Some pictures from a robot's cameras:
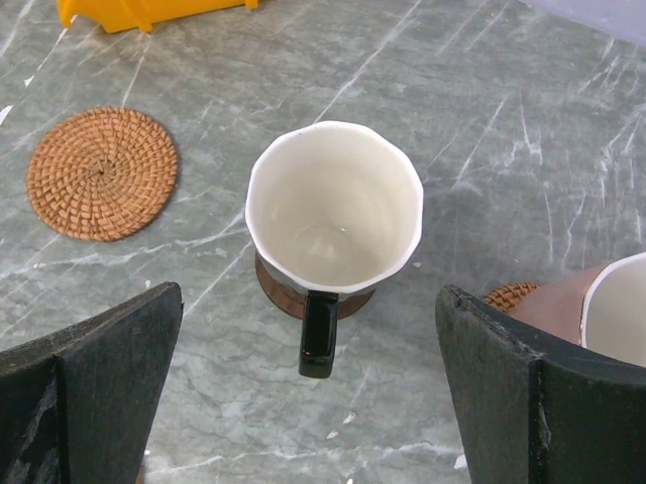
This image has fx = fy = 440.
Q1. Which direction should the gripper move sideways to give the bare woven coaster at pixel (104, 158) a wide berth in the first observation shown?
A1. right

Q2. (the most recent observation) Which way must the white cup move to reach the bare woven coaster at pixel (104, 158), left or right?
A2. left

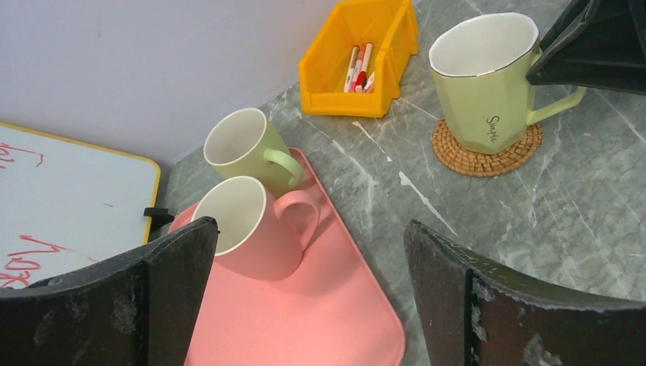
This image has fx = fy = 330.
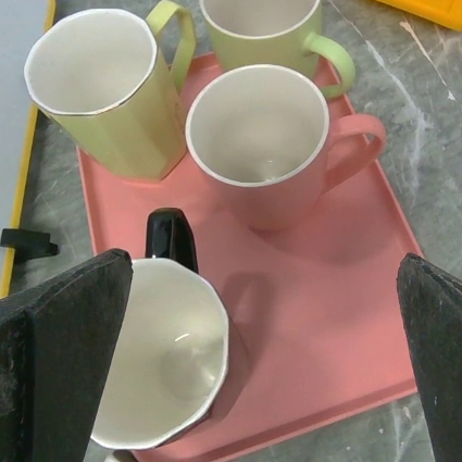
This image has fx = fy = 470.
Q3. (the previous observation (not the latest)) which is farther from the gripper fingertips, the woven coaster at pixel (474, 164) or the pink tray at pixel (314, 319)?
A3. the woven coaster

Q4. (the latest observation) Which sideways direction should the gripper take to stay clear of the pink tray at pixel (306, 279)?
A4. left

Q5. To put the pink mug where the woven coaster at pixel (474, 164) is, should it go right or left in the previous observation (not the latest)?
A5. right

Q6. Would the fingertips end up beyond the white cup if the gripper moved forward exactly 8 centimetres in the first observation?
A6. nope

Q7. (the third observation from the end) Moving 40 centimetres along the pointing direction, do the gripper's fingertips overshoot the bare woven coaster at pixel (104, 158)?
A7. yep

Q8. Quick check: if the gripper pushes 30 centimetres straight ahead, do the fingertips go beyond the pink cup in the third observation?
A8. yep

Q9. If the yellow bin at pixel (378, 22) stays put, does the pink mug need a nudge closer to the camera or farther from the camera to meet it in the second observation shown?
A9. farther

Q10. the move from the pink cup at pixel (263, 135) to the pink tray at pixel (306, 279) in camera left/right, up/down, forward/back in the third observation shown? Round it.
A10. 3 centimetres right / 10 centimetres down / 0 centimetres forward

